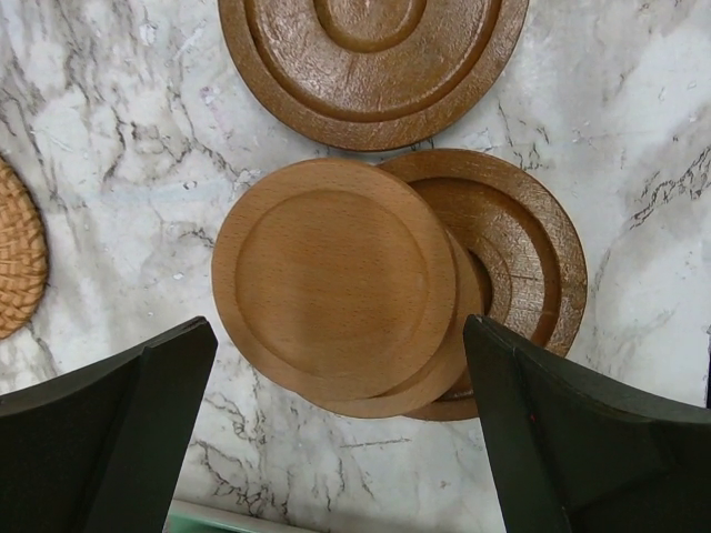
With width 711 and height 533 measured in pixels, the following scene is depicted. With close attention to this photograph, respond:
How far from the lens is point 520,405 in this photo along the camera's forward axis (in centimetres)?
10.2

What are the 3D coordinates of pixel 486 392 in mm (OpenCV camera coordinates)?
(38, 36, 129)

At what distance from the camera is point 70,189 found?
0.623 ft

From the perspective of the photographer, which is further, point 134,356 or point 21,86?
point 21,86

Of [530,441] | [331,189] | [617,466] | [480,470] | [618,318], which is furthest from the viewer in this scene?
[480,470]

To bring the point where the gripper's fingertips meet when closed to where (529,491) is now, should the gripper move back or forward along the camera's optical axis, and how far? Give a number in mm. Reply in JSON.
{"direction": "back", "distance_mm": 51}

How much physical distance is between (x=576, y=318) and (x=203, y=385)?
13.6 cm

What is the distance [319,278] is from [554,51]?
4.66 inches

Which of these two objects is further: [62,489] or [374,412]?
[374,412]

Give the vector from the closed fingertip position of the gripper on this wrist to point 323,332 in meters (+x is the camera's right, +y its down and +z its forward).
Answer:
(-0.006, 0.004, 0.012)

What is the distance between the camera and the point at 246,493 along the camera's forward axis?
212 millimetres

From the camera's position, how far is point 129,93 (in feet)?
0.58

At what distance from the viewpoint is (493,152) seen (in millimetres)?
166

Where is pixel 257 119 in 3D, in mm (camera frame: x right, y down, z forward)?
(-41, -61, 174)

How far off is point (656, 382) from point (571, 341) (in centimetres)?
4.6

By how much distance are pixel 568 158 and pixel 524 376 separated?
10.1 cm

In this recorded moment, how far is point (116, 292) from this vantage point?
19.8 cm

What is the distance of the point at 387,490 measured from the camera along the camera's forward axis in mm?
203

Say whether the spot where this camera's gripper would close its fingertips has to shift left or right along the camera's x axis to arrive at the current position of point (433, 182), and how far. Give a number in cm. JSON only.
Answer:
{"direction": "right", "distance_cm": 3.5}

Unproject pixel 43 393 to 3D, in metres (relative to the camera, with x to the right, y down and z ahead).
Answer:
(-0.060, 0.023, 0.082)

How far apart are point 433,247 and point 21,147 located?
18.3 centimetres

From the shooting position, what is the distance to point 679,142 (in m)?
0.16

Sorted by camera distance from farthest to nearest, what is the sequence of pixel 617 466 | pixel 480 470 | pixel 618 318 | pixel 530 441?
1. pixel 480 470
2. pixel 618 318
3. pixel 530 441
4. pixel 617 466

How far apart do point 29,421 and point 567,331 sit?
0.16m

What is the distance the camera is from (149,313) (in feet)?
0.65

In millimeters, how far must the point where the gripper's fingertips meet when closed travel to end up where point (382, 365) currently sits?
24
